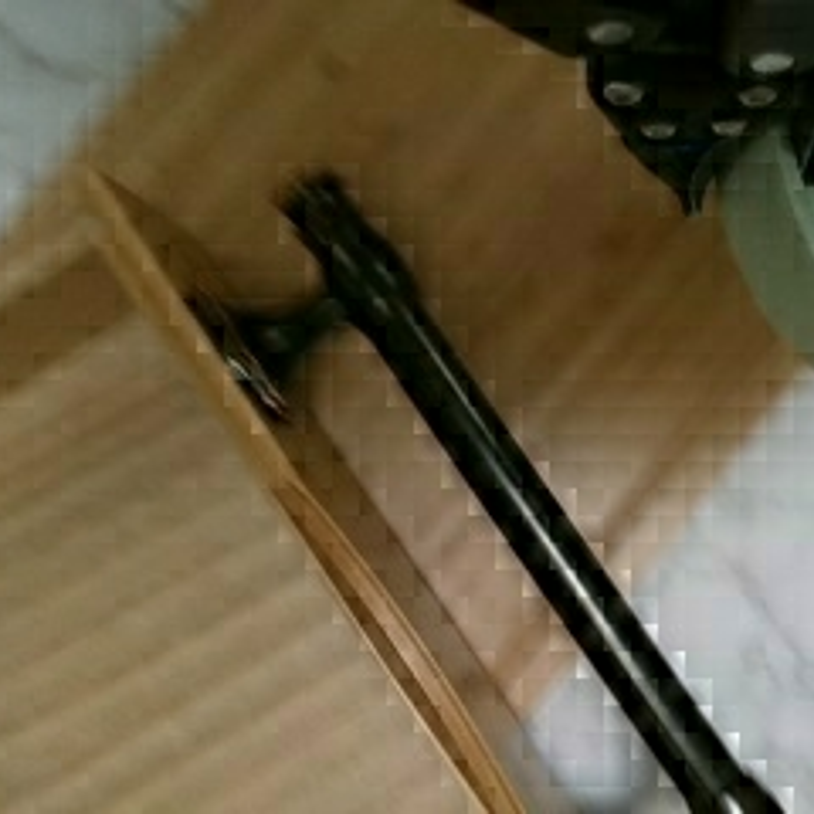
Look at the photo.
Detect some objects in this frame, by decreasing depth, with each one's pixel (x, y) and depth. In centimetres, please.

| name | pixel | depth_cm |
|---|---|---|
| black rod | [371, 283] | 34.8 |
| wooden board | [157, 262] | 32.7 |

